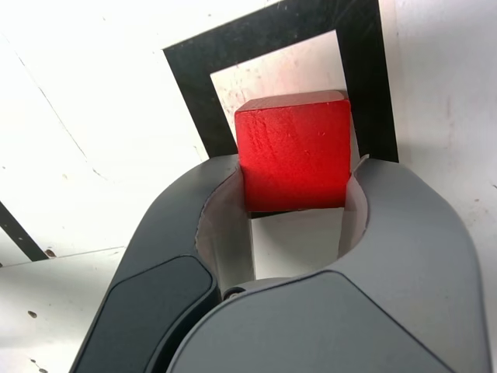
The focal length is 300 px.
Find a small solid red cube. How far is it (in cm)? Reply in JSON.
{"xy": [292, 136], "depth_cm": 10.8}
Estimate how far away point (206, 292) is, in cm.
6.6
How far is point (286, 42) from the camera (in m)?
0.14
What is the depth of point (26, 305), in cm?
29.0
